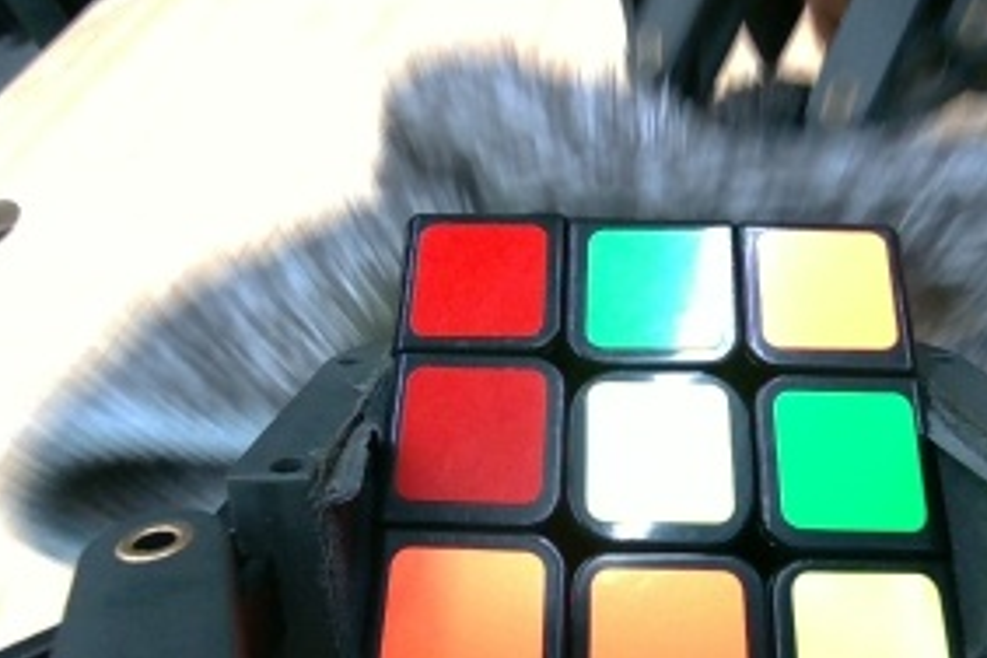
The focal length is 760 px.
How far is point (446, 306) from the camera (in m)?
0.096
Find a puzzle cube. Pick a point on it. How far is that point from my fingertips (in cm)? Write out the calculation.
Where the fingertips would meet: pixel (655, 423), depth ≈ 11.2 cm
Puzzle cube: pixel (659, 481), depth ≈ 8.8 cm
Forward = object depth − fingertip depth = 8.8 − 11.2 = -2.4 cm
Right of the fingertips ≈ -0.2 cm
Down from the fingertips ≈ 0.6 cm
Distance = √(forward² + right² + down²) = √((-2.4)² + (-0.2)² + 0.6²) = 2.5 cm
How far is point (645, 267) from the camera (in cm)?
9.8
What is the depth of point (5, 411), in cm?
30.0
